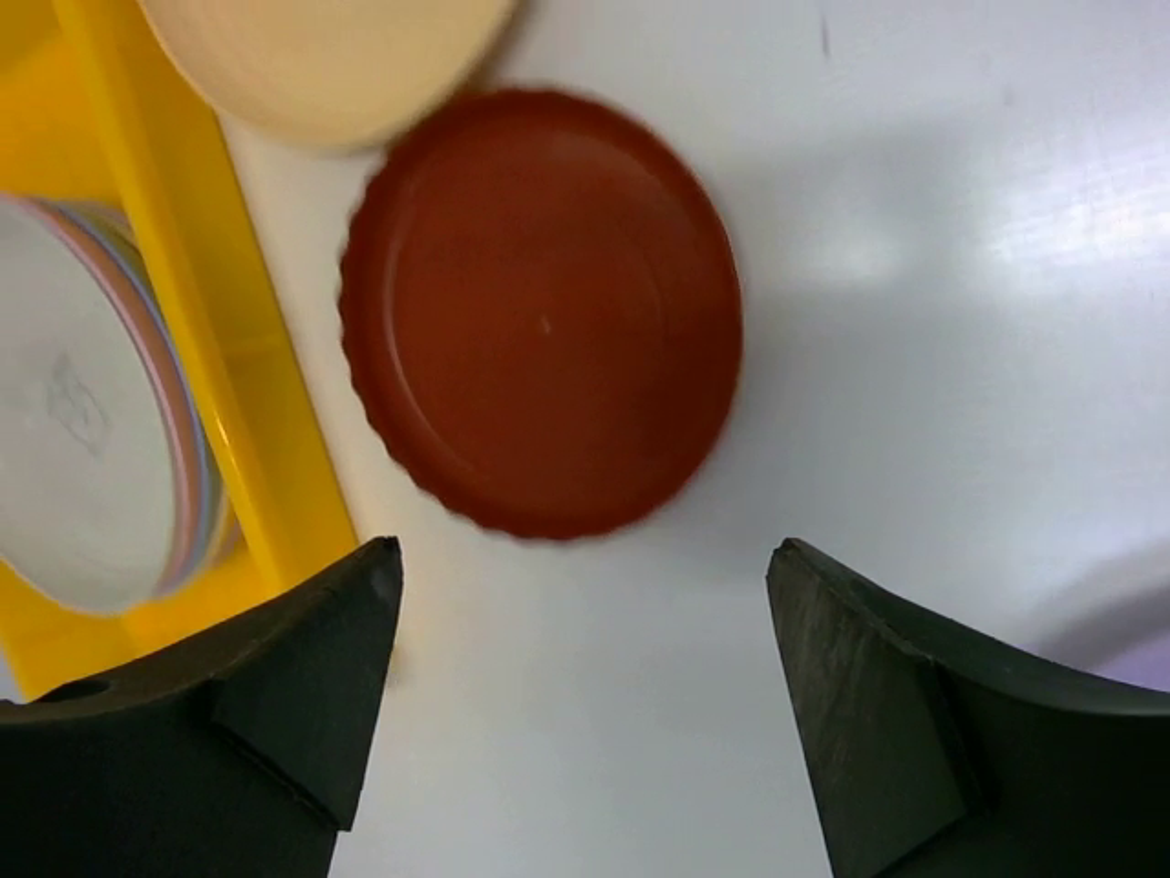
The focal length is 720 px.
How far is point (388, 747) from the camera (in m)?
0.39
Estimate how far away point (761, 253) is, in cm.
24.8
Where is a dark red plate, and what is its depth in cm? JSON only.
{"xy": [542, 321], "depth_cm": 28.7}
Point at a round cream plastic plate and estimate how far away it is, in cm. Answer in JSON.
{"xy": [86, 485], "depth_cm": 35.2}
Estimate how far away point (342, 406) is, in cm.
33.9
